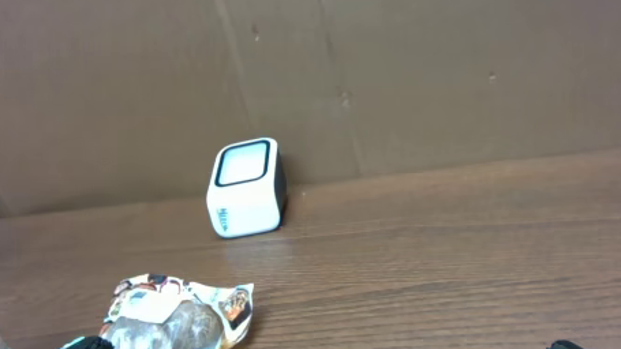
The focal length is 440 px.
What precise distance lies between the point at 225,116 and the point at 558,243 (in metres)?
0.478

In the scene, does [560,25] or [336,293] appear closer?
[336,293]

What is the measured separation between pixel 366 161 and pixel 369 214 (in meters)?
0.121

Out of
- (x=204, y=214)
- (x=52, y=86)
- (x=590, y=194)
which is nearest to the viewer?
(x=590, y=194)

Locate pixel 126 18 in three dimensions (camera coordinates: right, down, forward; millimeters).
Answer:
(-263, -224, 659)

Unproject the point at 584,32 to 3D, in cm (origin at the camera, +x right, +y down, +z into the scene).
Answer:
(31.2, -16.2, 49.3)

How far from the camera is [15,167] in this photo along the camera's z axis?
85.6 centimetres

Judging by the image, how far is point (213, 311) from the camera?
0.389 m

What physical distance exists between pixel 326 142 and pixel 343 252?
215mm

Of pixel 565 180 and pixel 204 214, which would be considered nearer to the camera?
pixel 565 180

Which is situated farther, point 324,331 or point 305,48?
point 305,48

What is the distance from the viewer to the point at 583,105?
1.718ft

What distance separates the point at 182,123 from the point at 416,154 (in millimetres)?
363

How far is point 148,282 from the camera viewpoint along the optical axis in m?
0.417

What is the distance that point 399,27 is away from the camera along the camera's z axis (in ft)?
1.809

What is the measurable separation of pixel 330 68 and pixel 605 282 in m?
0.404

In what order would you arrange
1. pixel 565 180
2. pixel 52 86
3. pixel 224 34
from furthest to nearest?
1. pixel 52 86
2. pixel 224 34
3. pixel 565 180

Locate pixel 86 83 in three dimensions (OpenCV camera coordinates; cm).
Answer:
(-35.6, -14.4, 73.0)

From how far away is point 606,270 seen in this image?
347 millimetres

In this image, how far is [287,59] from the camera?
610 millimetres

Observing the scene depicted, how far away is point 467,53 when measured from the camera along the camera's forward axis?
0.540 m

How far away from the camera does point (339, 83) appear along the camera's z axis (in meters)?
0.603

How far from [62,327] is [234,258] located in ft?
0.640
